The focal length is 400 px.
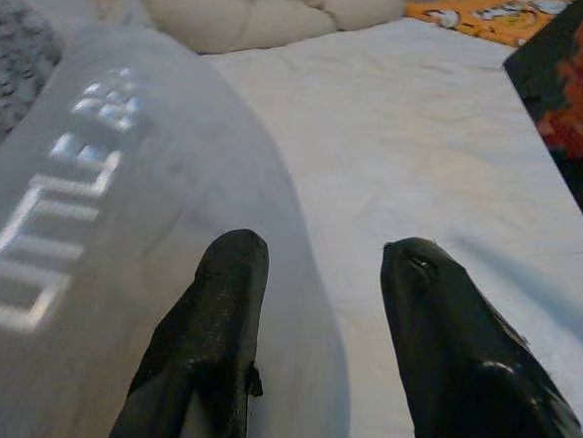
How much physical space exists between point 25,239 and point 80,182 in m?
0.033

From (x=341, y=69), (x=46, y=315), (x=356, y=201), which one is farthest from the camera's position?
(x=341, y=69)

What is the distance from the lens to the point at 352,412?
0.286 meters

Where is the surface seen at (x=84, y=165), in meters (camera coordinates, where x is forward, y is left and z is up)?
(0.157, 0.081, 0.021)

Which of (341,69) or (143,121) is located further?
(341,69)

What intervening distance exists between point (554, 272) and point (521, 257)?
0.031 metres

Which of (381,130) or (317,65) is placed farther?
(317,65)

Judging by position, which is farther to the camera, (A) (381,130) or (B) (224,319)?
(A) (381,130)

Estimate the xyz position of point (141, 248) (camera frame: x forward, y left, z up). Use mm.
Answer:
(146, 54, -11)

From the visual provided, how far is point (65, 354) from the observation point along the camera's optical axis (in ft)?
0.361

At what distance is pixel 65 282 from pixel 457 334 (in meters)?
0.110

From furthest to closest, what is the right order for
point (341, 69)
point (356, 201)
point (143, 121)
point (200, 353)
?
1. point (341, 69)
2. point (356, 201)
3. point (143, 121)
4. point (200, 353)

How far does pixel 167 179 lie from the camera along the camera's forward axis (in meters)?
0.179

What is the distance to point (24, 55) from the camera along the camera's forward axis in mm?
341

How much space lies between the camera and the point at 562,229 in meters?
0.425

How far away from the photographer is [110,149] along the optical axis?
0.171 meters

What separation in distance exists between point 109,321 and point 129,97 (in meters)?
0.136

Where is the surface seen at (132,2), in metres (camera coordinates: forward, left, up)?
(0.811, 0.318, 0.434)

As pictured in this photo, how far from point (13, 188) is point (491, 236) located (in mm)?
421

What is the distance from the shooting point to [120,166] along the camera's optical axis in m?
0.167

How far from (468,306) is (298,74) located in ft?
2.942

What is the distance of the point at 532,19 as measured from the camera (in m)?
1.032

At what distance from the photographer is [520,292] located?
36.3cm
